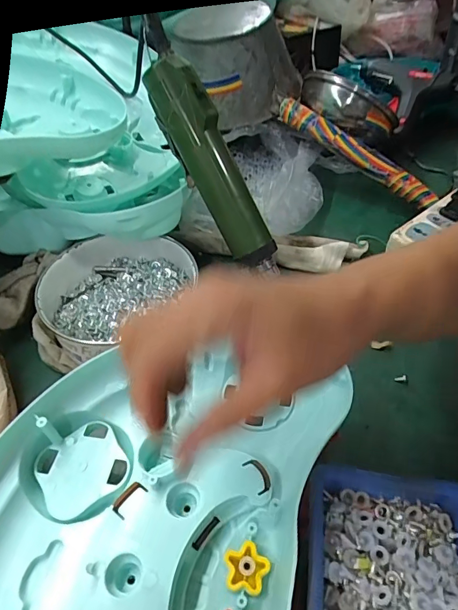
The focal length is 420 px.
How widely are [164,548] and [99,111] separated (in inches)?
13.67

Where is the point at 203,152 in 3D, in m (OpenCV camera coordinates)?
(-0.021, -0.129, 0.353)

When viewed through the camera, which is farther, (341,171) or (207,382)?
(341,171)

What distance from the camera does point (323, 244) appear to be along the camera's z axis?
1.470 feet

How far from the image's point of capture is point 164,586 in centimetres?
23.3

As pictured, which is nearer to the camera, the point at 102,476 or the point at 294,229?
the point at 102,476

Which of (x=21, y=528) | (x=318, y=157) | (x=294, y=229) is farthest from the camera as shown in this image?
(x=318, y=157)

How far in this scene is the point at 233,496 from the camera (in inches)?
10.45

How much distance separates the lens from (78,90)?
0.40 metres

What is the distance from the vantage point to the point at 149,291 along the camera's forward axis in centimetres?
37.3

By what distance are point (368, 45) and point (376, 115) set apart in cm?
15.2

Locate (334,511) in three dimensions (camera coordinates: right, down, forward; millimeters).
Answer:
(63, 123, 251)

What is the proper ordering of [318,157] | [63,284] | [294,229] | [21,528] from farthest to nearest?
[318,157], [294,229], [63,284], [21,528]

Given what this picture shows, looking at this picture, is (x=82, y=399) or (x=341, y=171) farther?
(x=341, y=171)

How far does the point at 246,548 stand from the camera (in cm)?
25.3

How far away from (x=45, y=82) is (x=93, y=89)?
5.5 cm

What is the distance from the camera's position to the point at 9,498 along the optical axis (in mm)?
263

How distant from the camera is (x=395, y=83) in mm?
497

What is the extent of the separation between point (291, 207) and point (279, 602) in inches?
13.81

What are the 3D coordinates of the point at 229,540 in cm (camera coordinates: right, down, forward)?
(0.1, 14.8, 26.4)

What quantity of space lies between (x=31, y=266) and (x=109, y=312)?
0.339ft

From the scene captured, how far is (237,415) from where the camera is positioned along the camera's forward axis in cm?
19.0

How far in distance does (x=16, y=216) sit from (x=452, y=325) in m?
0.38
